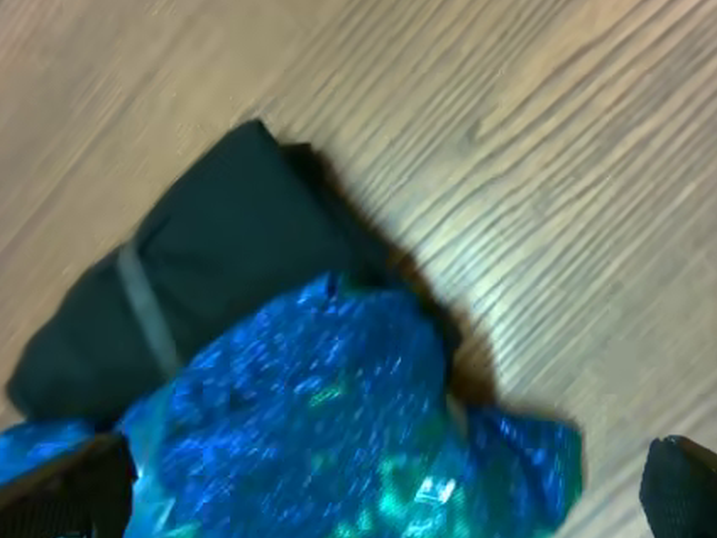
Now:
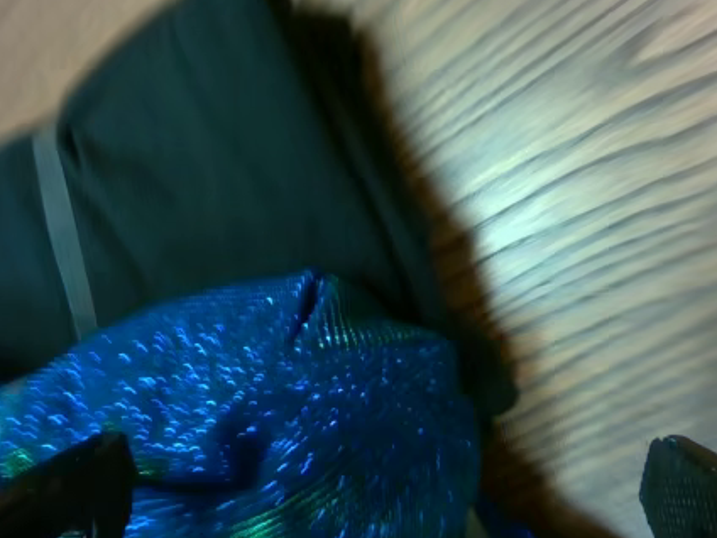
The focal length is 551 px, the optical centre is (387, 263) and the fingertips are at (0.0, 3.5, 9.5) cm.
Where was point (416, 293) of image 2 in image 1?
[387, 280]
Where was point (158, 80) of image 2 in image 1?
[206, 202]
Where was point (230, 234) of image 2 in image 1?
[271, 275]
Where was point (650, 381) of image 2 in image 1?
[532, 307]
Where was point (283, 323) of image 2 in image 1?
[314, 309]
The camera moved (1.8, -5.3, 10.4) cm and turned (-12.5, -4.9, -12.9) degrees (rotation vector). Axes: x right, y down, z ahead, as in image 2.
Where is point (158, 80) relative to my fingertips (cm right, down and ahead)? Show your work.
In image 1: (206, 202)
Lens distortion: small
Corrected for the turn = (206, 202) rotated by (12.5, 4.9, 12.9) degrees = (280, 43)
Parallax in x = 280 - 158 = 122 px
Pixels from centre = 280 - 387 = -107 px
Depth = (focal length · move right - pixels from centre · move ahead) / parallax = (551 · 1.8 - (-107) · 10.4) / 122 = (991.8 - (-1112.8)) / 122 = 2104.6 / 122 = 17.3 cm
Right of the camera = (x - centre x) · depth / focal length = (158 - 387) · 17.3 / 551 = -7.2 cm
Down from the camera = (y - centre y) · depth / focal length = (80 - 263) · 17.3 / 551 = -5.7 cm
From the fingertips = (right, down, depth) - fingertips = (-7.2, -5.7, 17.3) - (0.0, 3.5, 9.5) = (-7.2, -9.2, 7.8) cm
Between the fingers? no
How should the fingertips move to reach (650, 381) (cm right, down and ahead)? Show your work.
In image 1: (532, 307)
Lens distortion: small
Corrected for the turn = (532, 307) rotated by (12.5, 4.9, 12.9) degrees = (583, 224)
Parallax in y = 224 - 381 = -157 px
Pixels from centre = 224 - 263 = -39 px
Depth = (focal length · move down - pixels from centre · move ahead) / parallax = (551 · (-5.3) - (-39) · 10.4) / (-157) = (-2920.3 - (-405.6)) / (-157) = -2514.7 / (-157) = 16.0 cm
Right of the camera = (x - centre x) · depth / focal length = (650 - 387) · 16.0 / 551 = 7.6 cm
Down from the camera = (y - centre y) · depth / focal length = (381 - 263) · 16.0 / 551 = 3.4 cm
From the fingertips = (right, down, depth) - fingertips = (7.6, 3.4, 16.0) - (0.0, 3.5, 9.5) = (7.6, -0.1, 6.5) cm
Between the fingers? no
